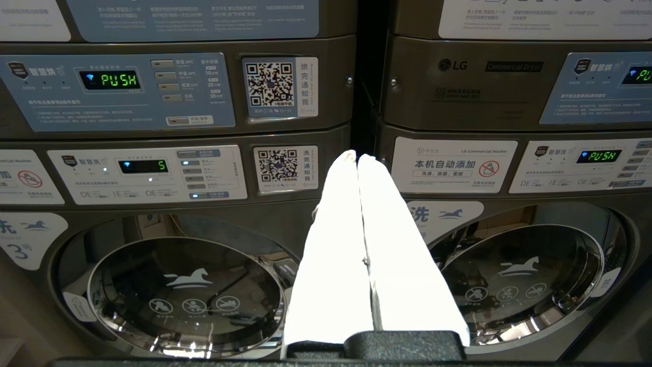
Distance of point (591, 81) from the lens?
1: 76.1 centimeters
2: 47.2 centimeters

2

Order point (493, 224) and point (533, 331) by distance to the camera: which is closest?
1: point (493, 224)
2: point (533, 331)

1

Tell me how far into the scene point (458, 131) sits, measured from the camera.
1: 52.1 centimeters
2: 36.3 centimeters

1

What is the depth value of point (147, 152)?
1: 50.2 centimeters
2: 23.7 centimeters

1

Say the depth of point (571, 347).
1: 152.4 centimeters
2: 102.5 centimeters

2

